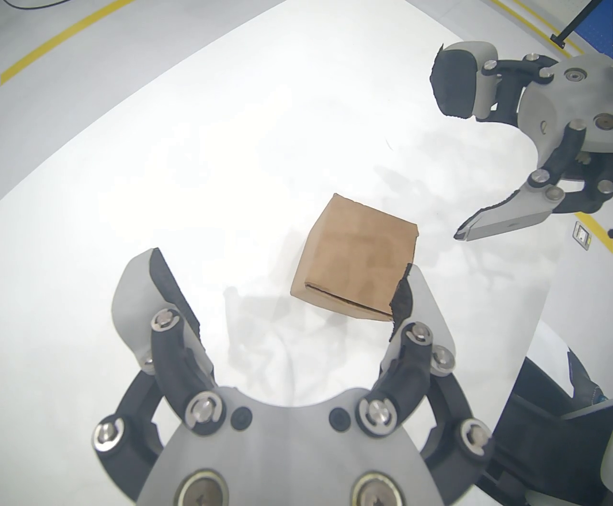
point (514, 320)/the carton near (356, 259) closer to camera:
the carton near (356, 259)
camera-to-point (331, 324) distance:
240 millimeters
camera range to point (284, 22):
345 millimeters
point (216, 450) camera distance:
51 millimeters
3D dist point (514, 320) to the carton near (356, 259):
266 millimeters
estimated depth of point (504, 395):
250 millimeters
point (250, 303) range from camera:
234 millimeters
lens-to-point (179, 100) distance:
284 millimeters
